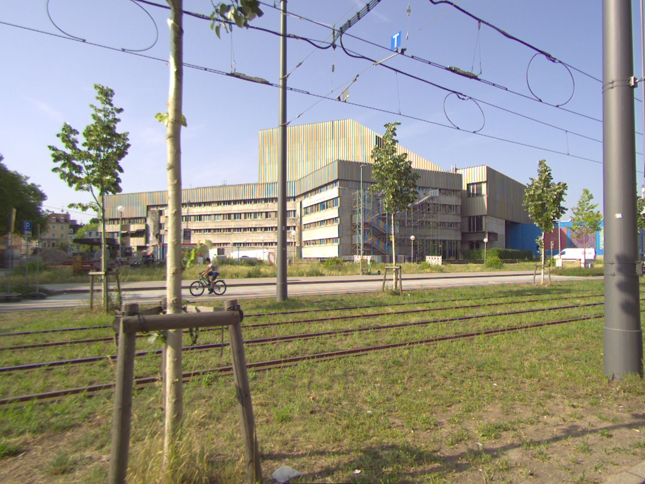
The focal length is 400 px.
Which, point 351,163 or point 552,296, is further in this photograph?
point 351,163

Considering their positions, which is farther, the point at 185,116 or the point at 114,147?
the point at 114,147

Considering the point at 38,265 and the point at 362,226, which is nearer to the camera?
the point at 38,265

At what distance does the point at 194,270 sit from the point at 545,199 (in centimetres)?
2319

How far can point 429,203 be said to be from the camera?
64.0 metres

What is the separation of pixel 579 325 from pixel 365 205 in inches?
2098

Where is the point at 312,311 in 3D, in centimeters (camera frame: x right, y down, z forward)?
(-24, 172, 1026)

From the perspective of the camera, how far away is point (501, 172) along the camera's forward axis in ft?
260

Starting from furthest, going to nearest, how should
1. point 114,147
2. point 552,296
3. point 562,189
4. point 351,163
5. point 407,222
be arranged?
point 407,222, point 351,163, point 562,189, point 552,296, point 114,147

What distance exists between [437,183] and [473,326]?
64.1 m

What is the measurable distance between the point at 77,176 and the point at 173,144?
30.5 feet

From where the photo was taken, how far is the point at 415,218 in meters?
67.2

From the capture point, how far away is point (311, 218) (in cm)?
7139

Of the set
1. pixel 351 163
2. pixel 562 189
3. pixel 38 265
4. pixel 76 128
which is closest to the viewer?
pixel 76 128

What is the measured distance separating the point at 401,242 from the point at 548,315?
5676cm

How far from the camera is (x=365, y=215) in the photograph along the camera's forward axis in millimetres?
60945

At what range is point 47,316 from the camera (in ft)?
31.2

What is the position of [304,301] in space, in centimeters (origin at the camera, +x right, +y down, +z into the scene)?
(-54, 173, 1196)

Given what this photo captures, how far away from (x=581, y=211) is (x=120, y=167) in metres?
41.0

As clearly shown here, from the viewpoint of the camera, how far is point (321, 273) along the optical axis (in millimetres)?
28713

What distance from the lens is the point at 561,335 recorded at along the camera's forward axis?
7.21 metres

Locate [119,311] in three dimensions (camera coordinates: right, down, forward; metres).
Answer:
(-5.00, 1.66, 9.88)

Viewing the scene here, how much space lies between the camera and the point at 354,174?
62353mm
